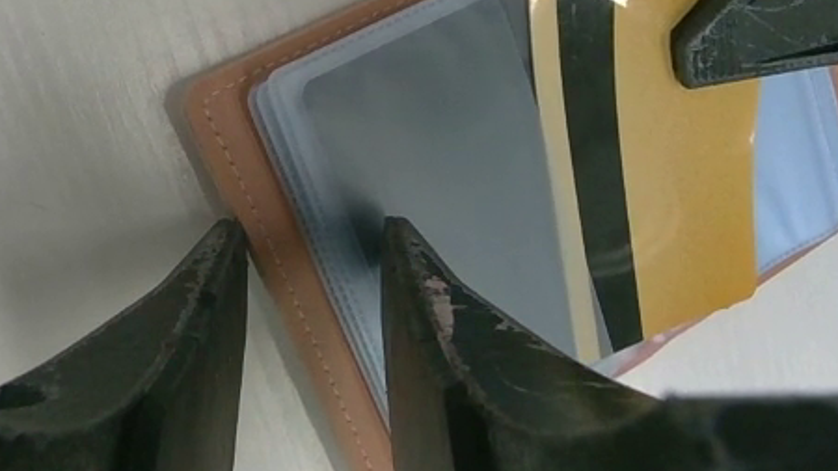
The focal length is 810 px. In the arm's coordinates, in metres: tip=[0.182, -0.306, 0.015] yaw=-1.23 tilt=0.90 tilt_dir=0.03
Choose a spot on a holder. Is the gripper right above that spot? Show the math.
Holder: at (226, 127)
Where the gripper would land: (310, 237)
Error right in the picture ≈ -0.016 m
Error up in the picture ≈ 0.021 m
Picture right, in the arm's axes = (cos(yaw), sin(yaw)) = (cos(-1.23), sin(-1.23)) = (0.334, -0.942)
Picture up, in the arm's axes = (-sin(yaw), cos(yaw)) = (0.942, 0.334)
Move = error right × picture right + error up × picture up = -0.016 × (0.334, -0.942) + 0.021 × (0.942, 0.334) = (0.014, 0.022) m
Goal = tip + move = (0.182, -0.306) + (0.014, 0.022) = (0.196, -0.284) m
Length of the move = √(0.014² + 0.022²) = 0.026 m
Lined up (within 0.02 m)? 0.026 ≥ 0.02, so no
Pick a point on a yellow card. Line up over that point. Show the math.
Yellow card: at (686, 192)
Where the gripper would land: (310, 237)
Error right in the picture ≈ 0.087 m
Error up in the picture ≈ 0.005 m
Picture right, in the arm's axes = (cos(yaw), sin(yaw)) = (cos(-1.23), sin(-1.23)) = (0.334, -0.942)
Picture up, in the arm's axes = (-sin(yaw), cos(yaw)) = (0.942, 0.334)
Move = error right × picture right + error up × picture up = 0.087 × (0.334, -0.942) + 0.005 × (0.942, 0.334) = (0.034, -0.080) m
Goal = tip + move = (0.182, -0.306) + (0.034, -0.080) = (0.216, -0.386) m
Length of the move = √(0.034² + (-0.080)²) = 0.087 m
Lined up to begin with (within 0.02 m)? 0.087 ≥ 0.02, so no
